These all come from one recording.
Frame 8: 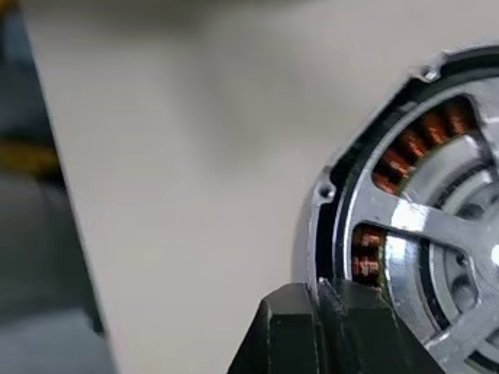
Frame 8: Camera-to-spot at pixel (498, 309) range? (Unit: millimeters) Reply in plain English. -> It's 112 mm away.
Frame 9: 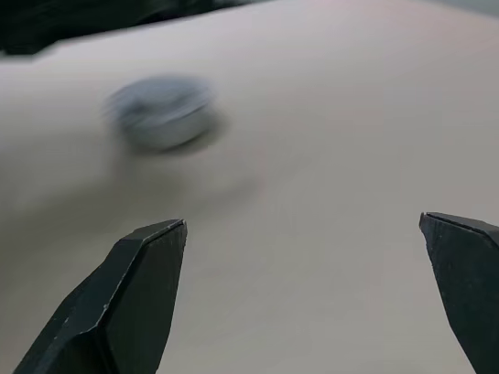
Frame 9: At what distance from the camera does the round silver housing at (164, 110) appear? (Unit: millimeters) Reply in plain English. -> Close to 315 mm.
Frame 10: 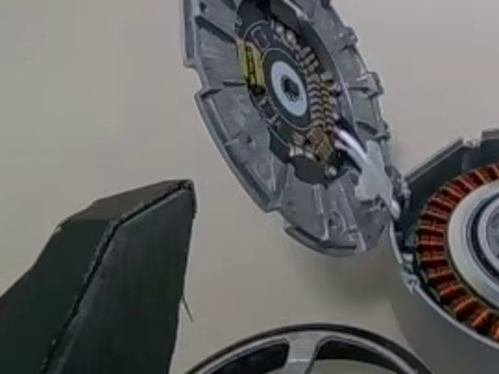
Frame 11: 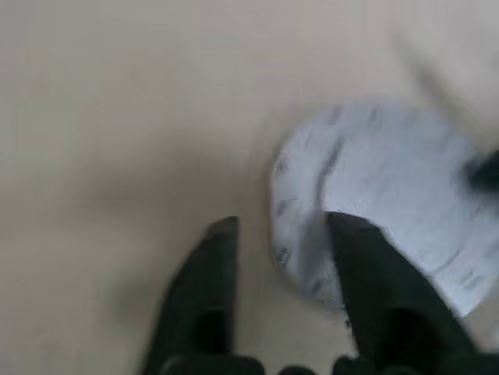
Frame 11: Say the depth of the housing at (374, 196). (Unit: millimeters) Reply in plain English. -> 119 mm from the camera.
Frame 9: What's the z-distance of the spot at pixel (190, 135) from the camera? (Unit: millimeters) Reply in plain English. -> Approximately 318 mm.
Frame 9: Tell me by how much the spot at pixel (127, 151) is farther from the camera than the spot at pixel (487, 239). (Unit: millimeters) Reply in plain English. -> Roughly 240 mm.
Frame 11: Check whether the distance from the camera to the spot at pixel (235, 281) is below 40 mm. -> no
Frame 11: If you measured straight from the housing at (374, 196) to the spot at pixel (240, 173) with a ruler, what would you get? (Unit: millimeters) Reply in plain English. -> Straight line: 56 mm.
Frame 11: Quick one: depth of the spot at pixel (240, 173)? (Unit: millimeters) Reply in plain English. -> It's 137 mm away.
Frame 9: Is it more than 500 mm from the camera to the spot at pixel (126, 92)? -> no
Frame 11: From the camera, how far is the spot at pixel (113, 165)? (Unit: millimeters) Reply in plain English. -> Roughly 124 mm.
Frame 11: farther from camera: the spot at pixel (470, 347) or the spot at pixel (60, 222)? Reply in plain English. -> I think the spot at pixel (60, 222).
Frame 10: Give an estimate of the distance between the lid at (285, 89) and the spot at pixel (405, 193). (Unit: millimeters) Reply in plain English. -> Best guess: 49 mm.
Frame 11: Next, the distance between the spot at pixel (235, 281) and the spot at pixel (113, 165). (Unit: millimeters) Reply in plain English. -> About 75 mm apart.
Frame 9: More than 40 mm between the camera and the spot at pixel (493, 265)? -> yes
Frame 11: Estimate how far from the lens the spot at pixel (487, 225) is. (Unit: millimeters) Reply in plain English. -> That's 124 mm.
